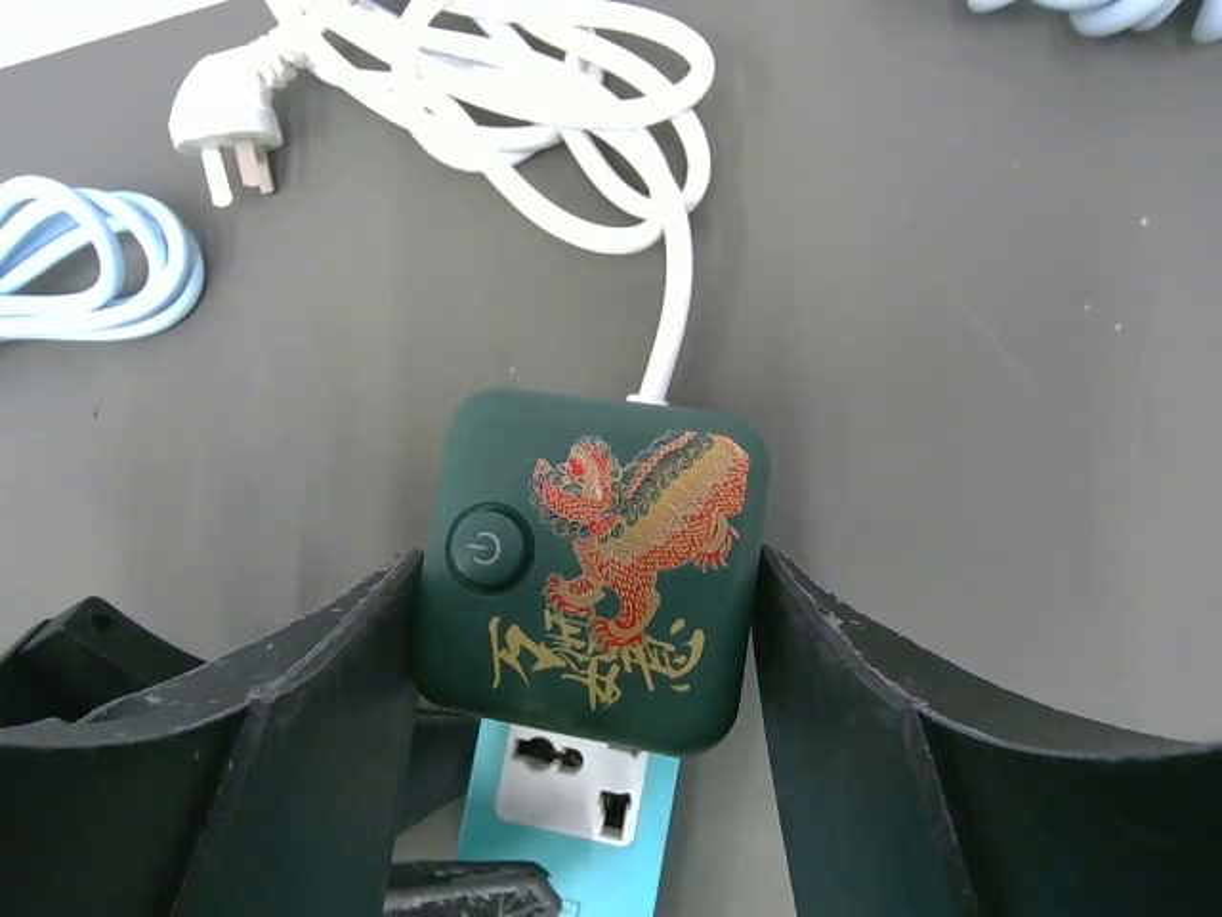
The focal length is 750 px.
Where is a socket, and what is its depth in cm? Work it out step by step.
Position in the image: (566, 784)
Edges: (500, 772), (640, 800)
Apparent span = √((640 - 500)² + (800 - 772)²) = 143 px
Real span ≈ 3.5 cm
Depth = focal length × real span / apparent span = 750 × 3.5 / 143 = 18.4 cm
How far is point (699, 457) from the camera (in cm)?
12.3
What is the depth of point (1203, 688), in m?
0.174
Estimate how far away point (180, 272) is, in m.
0.263
